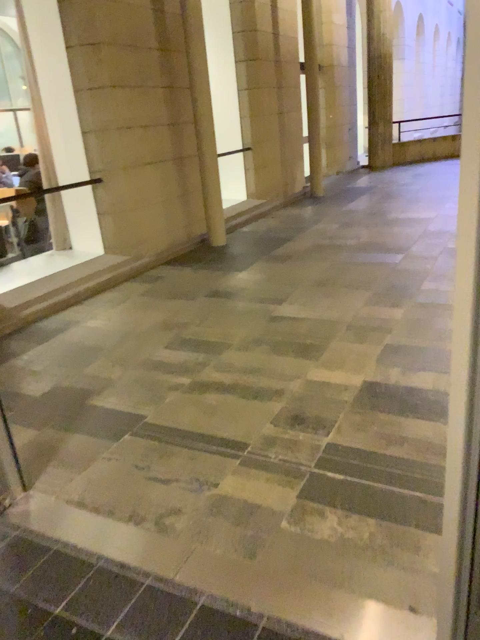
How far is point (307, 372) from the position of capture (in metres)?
2.98

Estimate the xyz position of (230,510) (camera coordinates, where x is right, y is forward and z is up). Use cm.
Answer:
(-3, 199, -73)

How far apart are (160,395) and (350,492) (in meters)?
1.23

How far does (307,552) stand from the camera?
176cm

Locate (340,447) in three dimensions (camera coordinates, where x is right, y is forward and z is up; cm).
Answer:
(43, 229, -58)

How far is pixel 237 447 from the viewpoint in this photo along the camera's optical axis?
237cm

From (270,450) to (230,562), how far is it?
2.11 ft

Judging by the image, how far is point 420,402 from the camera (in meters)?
2.58

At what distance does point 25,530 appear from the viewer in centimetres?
198

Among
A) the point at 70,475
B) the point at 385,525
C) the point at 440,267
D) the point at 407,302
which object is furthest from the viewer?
the point at 440,267

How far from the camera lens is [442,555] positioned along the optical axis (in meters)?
1.15

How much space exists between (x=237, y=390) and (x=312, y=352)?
607 mm

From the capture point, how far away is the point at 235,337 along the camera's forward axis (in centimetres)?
354

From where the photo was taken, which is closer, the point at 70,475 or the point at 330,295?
the point at 70,475

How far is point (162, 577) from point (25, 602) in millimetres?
431

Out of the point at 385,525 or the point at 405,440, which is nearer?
the point at 385,525

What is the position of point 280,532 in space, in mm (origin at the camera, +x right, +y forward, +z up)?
(142, 1854, -760)

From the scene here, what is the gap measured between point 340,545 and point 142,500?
773 millimetres

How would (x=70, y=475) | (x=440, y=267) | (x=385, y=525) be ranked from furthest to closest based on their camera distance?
(x=440, y=267), (x=70, y=475), (x=385, y=525)

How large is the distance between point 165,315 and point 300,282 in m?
1.20

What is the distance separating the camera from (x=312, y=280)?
15.0 ft

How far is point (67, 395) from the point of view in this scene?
2992 millimetres

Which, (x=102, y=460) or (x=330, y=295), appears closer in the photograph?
(x=102, y=460)
